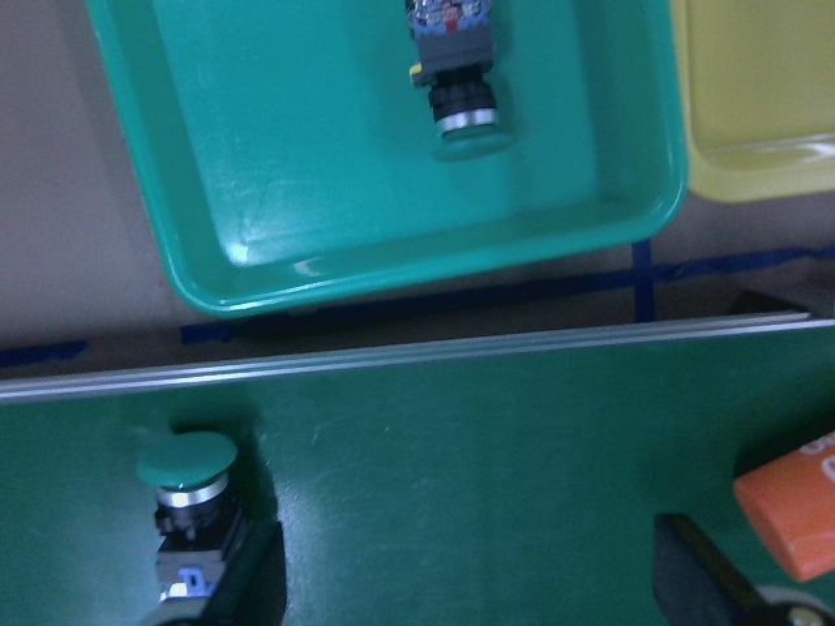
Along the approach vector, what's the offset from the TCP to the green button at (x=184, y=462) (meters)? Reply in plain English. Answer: The along-axis distance from the fingertips to the green button at (x=184, y=462) works out to 0.094 meters.
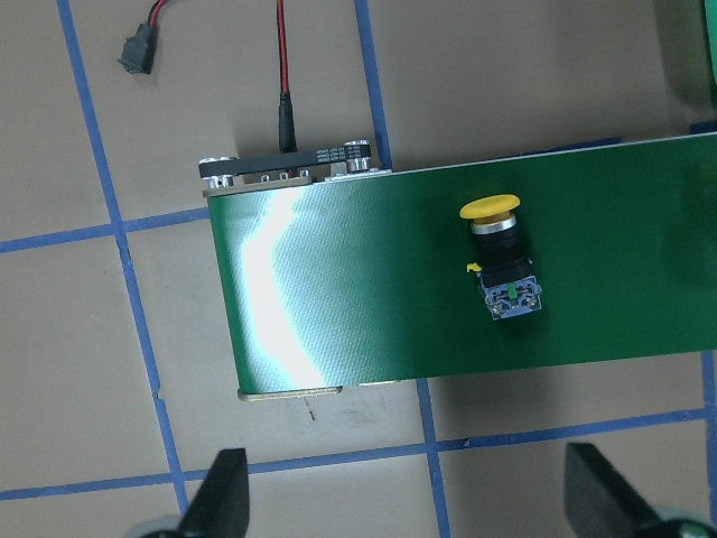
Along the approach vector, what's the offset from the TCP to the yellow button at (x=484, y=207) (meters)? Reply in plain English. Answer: The along-axis distance from the fingertips to the yellow button at (x=484, y=207) works out to 0.200 meters.
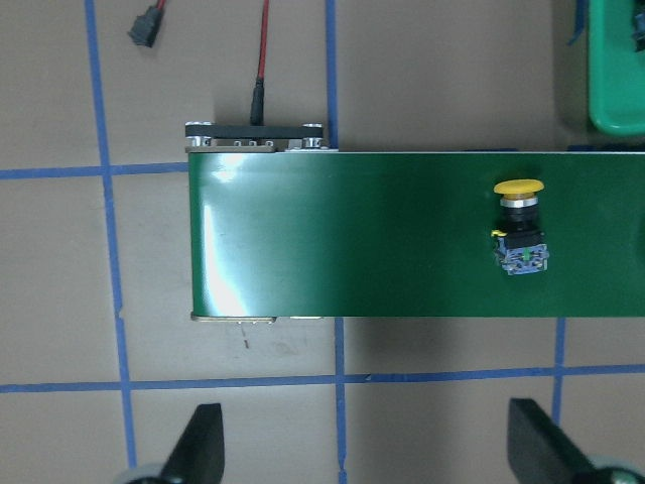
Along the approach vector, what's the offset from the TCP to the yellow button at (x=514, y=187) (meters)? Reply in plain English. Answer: The along-axis distance from the fingertips to the yellow button at (x=514, y=187) works out to 0.255 meters.
